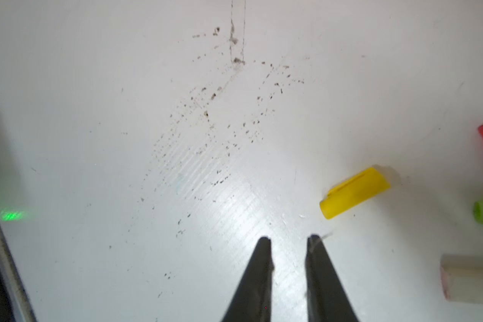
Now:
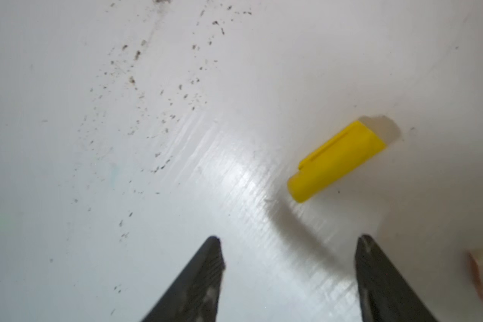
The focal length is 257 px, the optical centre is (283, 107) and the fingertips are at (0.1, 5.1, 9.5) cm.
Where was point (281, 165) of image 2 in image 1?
[315, 191]
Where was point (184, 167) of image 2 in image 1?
[238, 184]
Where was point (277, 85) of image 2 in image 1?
[317, 135]
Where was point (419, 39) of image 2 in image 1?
[415, 119]
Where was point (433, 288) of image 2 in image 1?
[415, 289]
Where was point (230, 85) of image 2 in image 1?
[282, 129]
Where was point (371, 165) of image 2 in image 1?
[378, 198]
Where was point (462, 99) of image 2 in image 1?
[440, 162]
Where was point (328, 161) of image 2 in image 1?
[350, 192]
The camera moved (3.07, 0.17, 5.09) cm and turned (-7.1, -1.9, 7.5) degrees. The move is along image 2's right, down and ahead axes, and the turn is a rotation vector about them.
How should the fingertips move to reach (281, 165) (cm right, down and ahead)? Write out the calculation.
Match in image 1: (315, 191)
Lens distortion: small
Corrected for the turn = (315, 191) rotated by (7.1, 1.9, -7.5) degrees = (331, 152)
Parallax in x = 331 - 281 = 50 px
Pixels from centre = 331 - 283 = 48 px
Depth = (focal length * move right - pixels from centre * move ahead) / parallax = (257 * 3.07 - 48 * 5.09) / 50 = (788.99 - 244.32) / 50 = 544.67 / 50 = 10.9 cm
Right of the camera ≈ -0.1 cm
Down from the camera ≈ 2.3 cm
Offset = (right, down, depth) - fingertips = (-0.1, 2.3, 10.9) - (0.1, 5.1, 9.5) = (-0.2, -2.8, 1.4) cm
Would the fingertips close on that exact spot? no
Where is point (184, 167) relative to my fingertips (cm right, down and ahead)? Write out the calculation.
Match in image 1: (238, 184)
Lens distortion: small
Corrected for the turn = (238, 184) rotated by (7.1, 1.9, -7.5) degrees = (256, 155)
Parallax in x = 256 - 184 = 72 px
Pixels from centre = 256 - 283 = -27 px
Depth = (focal length * move right - pixels from centre * move ahead) / parallax = (257 * 3.07 - (-27) * 5.09) / 72 = (788.99 - (-137.43)) / 72 = 926.42 / 72 = 12.9 cm
Right of the camera ≈ -5.0 cm
Down from the camera ≈ 2.8 cm
Offset = (right, down, depth) - fingertips = (-5.0, 2.8, 12.9) - (0.1, 5.1, 9.5) = (-5.1, -2.3, 3.4) cm
Would the fingertips close on that exact spot? no
